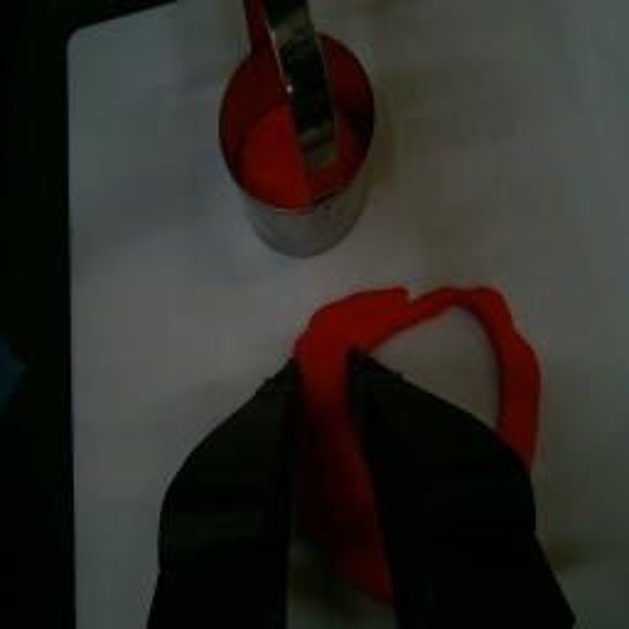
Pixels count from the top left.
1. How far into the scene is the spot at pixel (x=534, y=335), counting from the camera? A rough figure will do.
Looks like 15 cm.
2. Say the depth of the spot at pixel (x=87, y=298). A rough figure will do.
17 cm.
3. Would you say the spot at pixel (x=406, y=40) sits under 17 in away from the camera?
Yep.
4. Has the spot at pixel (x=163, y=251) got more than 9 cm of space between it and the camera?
Yep.
